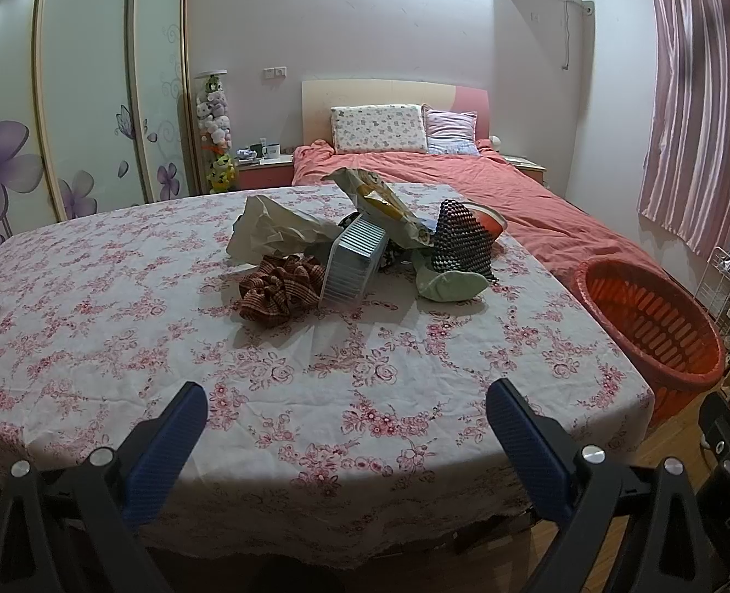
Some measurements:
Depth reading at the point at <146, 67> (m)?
Approximately 1.25m.
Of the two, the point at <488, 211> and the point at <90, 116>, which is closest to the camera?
The point at <488, 211>.
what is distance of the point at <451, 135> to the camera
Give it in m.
Approximately 2.21m.
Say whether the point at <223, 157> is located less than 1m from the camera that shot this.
No.
